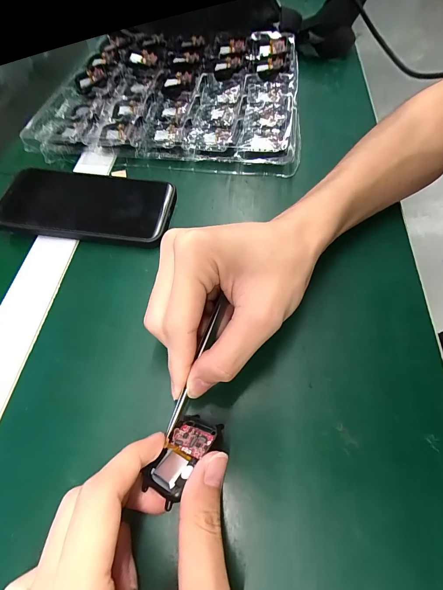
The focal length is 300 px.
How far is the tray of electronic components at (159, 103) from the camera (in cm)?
37.6
